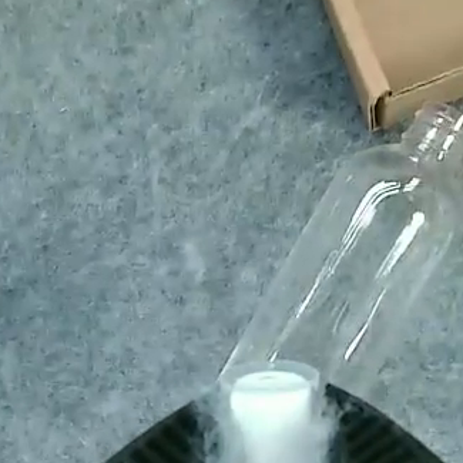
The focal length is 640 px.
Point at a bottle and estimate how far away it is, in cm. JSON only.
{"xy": [332, 314], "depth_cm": 21.9}
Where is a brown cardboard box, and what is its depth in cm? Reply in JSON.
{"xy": [422, 39], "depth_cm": 20.4}
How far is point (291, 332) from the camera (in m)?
0.22
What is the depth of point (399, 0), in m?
0.20
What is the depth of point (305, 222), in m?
0.22
